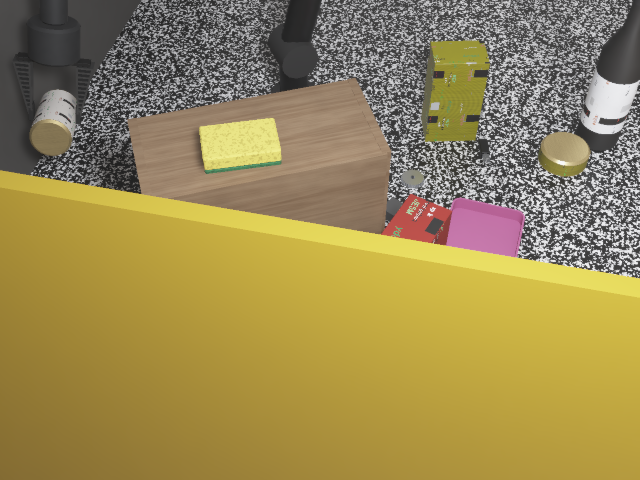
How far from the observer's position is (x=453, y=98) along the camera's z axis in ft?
4.63

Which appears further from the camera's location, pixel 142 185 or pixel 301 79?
pixel 301 79

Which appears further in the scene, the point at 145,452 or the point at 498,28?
the point at 498,28

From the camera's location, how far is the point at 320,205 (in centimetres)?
109.0

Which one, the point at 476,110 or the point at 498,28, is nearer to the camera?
the point at 476,110

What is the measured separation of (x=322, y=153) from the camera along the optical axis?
41.48 inches

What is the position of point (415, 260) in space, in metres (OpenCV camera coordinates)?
(0.080, 0.017, 0.686)

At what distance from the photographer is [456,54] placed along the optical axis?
1372 mm

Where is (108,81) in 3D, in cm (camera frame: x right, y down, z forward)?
(-41.4, -31.0, 160.2)

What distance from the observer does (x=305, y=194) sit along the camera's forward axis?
1.07 meters

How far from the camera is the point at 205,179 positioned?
3.359 ft

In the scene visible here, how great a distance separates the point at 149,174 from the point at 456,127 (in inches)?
25.29

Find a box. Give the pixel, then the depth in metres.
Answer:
[454,90], 1.399 metres

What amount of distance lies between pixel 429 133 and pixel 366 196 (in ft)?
1.36

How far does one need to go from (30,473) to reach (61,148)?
518mm

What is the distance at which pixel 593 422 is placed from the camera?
81.2 cm

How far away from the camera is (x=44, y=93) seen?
4.719ft

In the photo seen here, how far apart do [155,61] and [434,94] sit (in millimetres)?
587

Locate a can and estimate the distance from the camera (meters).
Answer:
(563, 154), 1.416 meters
